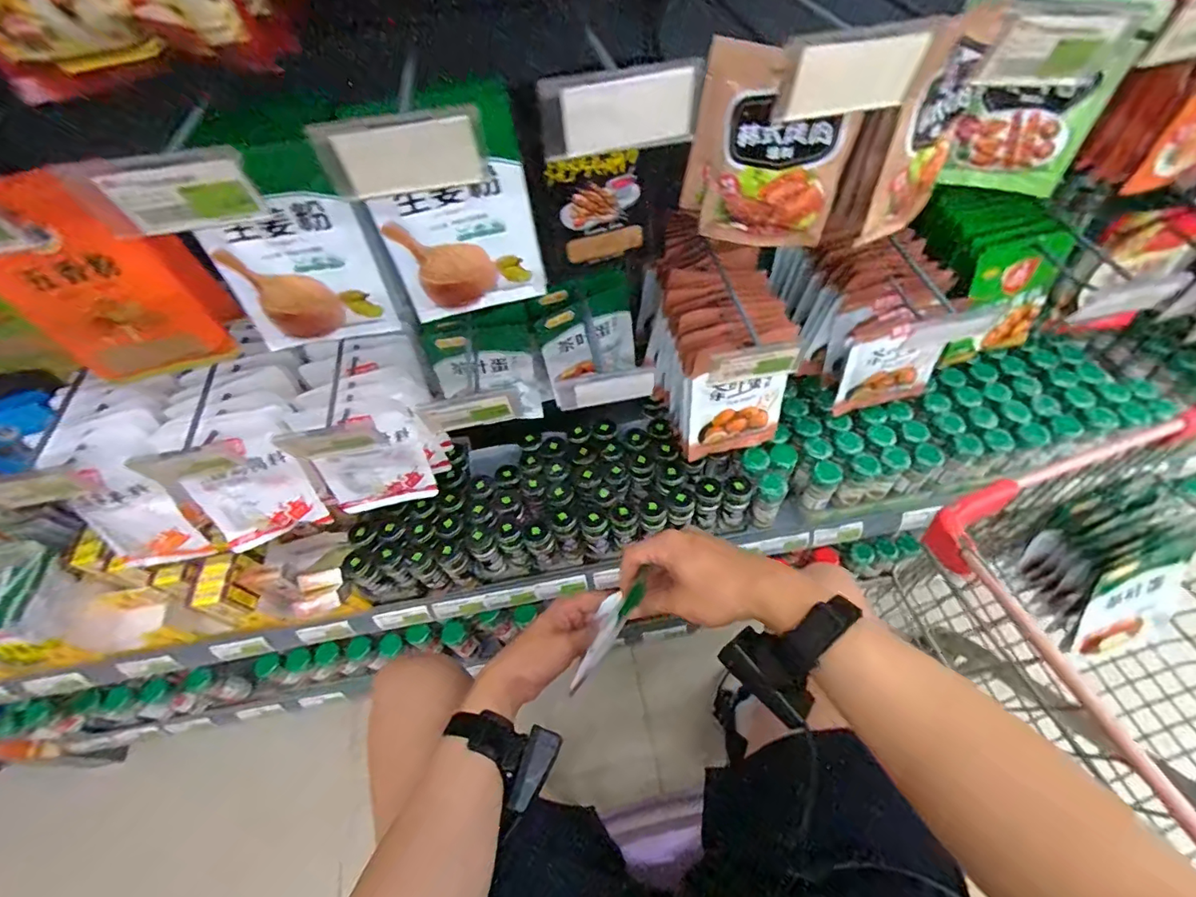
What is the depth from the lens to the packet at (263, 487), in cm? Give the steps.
Edge pixels: (225, 441), (293, 529)
Real size across the line of sight: about 13.0 cm
Size in pixels = sqrt((293 - 225)^2 + (529 - 441)^2) = 111 px
Focal length: about 510 px
Distance from the camera = focal length * real size / size in pixels = 510 * 13.0 / 111 = 59.7 cm
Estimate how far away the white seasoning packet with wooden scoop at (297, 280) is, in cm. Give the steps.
Edge pixels: (270, 195), (337, 339)
Real size across the line of sight: about 14.3 cm
Size in pixels = sqrt((337 - 270)^2 + (339 - 195)^2) = 159 px
Distance from the camera = focal length * real size / size in pixels = 510 * 14.3 / 159 = 45.9 cm
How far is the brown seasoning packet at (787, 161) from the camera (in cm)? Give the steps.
Edge pixels: (780, 46), (741, 244)
Real size across the line of sight: about 17.7 cm
Size in pixels = sqrt((780 - 741)^2 + (244 - 46)^2) = 202 px
Distance from the camera = focal length * real size / size in pixels = 510 * 17.7 / 202 = 44.7 cm
